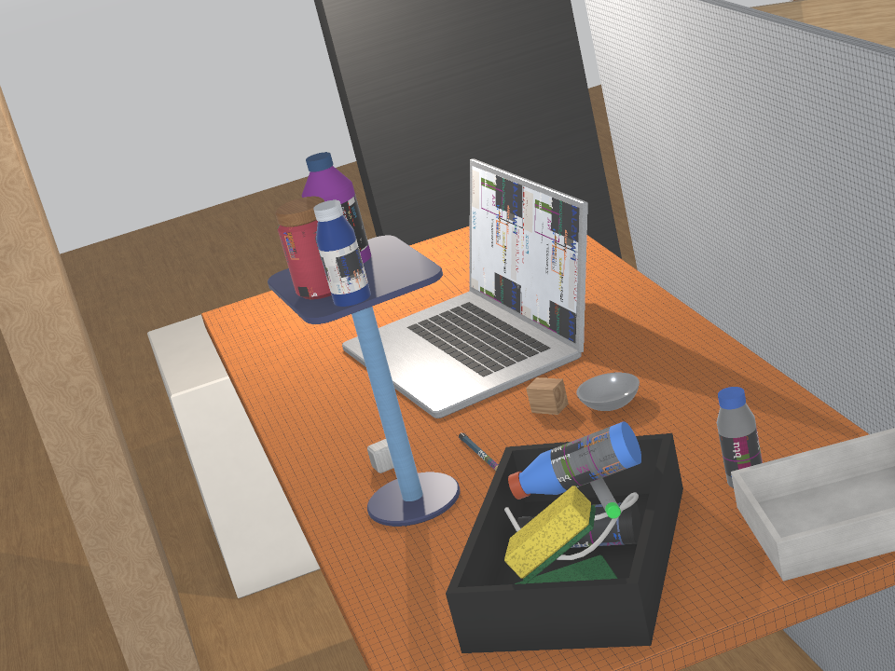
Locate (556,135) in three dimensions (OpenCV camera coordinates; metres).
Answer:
(0.212, -0.390, 3.046)

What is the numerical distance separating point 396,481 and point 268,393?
427mm

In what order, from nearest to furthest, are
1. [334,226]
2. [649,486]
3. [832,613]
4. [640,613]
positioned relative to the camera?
[640,613], [334,226], [649,486], [832,613]

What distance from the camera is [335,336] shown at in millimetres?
2490

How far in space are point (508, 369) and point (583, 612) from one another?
0.679 m

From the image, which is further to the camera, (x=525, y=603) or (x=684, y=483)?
(x=684, y=483)

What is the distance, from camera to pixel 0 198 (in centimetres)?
270.7

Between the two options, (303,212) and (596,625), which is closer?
(596,625)

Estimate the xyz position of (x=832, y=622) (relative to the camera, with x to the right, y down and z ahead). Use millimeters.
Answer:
(639, 476, 2595)

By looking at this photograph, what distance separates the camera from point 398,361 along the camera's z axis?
7.597 ft

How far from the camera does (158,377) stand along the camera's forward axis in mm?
4626

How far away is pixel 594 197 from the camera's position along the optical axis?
311.3cm

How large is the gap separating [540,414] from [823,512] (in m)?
0.480

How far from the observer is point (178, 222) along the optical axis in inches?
236.94

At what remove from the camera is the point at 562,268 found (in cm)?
221.4

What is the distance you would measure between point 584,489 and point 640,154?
104.8 centimetres

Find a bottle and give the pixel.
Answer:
(736, 431)

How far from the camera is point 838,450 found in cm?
174.0
